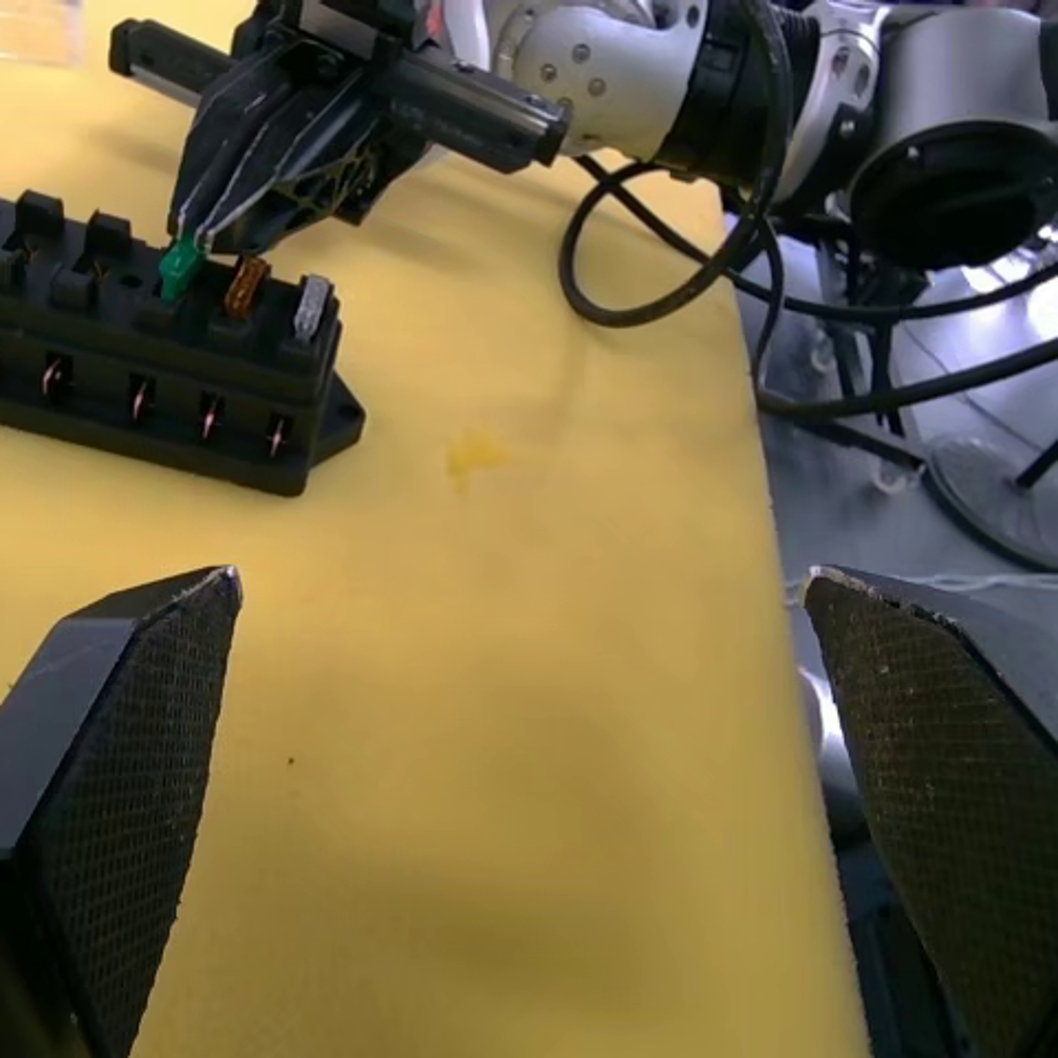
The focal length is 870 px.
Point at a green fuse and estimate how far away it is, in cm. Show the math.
Location: (184, 258)
Endpoints: (162, 295), (191, 244)
Apparent span = √((191 - 162)² + (295 - 244)²) = 59 px
Real span ≈ 1.3 cm
Depth = focal length · real span / apparent span = 870 · 1.3 / 59 = 19.2 cm
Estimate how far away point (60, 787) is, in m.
0.061
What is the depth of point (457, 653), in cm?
18.4
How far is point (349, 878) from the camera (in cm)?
14.5
